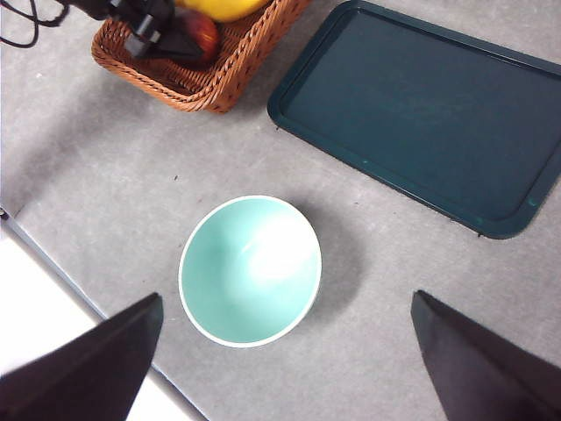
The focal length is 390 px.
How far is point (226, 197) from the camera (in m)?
0.404
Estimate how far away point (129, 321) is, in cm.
10.1
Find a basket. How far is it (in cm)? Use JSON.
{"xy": [213, 89], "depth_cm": 36.9}
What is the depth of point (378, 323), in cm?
32.4
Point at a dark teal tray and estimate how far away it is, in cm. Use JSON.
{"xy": [444, 114], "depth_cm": 36.2}
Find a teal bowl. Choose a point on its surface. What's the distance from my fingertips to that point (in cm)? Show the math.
Where the fingertips would meet: at (290, 304), depth ≈ 12.3 cm
Teal bowl: at (250, 267), depth ≈ 37.2 cm
Forward = object depth − fingertip depth = 37.2 − 12.3 = 24.9 cm
Right of the fingertips ≈ -3.6 cm
Down from the fingertips ≈ 2.5 cm
Straight-line distance = √(forward² + right² + down²) = √(24.9² + (-3.6)² + 2.5²) = 25.3 cm
